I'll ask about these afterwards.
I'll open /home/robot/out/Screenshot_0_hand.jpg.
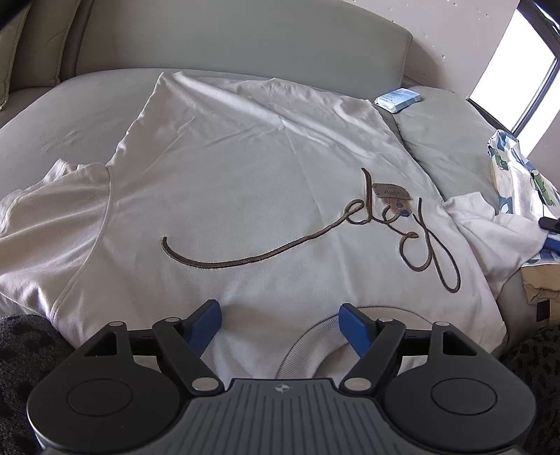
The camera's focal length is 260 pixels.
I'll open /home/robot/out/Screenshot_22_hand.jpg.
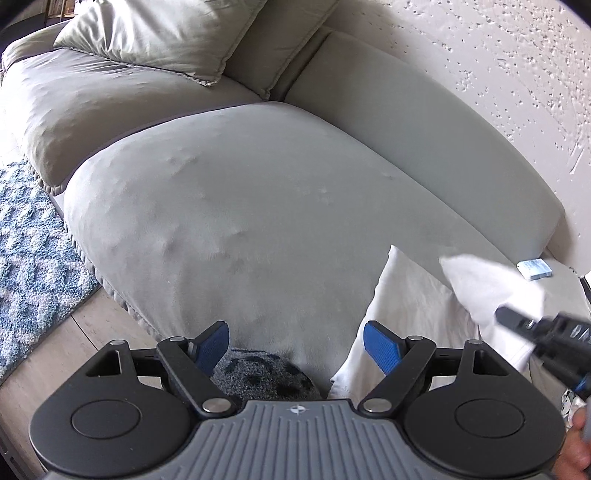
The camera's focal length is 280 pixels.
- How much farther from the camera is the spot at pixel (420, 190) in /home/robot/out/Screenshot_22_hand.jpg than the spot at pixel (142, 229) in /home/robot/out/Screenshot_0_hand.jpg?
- 0.423 m.
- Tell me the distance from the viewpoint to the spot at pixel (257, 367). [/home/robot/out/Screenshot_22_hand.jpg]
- 0.173 m.
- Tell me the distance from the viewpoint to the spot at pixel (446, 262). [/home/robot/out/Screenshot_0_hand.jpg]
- 0.217 m.
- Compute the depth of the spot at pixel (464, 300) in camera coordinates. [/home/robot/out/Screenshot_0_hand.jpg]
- 0.192 m.
